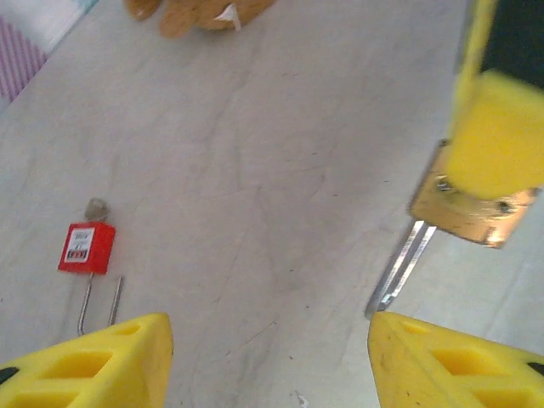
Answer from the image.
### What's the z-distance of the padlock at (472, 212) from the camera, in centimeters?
10.1

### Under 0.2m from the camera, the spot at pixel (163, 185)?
no

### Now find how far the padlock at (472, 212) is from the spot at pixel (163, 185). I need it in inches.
10.8

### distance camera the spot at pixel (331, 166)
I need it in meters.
0.271

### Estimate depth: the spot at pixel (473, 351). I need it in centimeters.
6.9

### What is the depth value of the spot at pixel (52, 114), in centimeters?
42.9

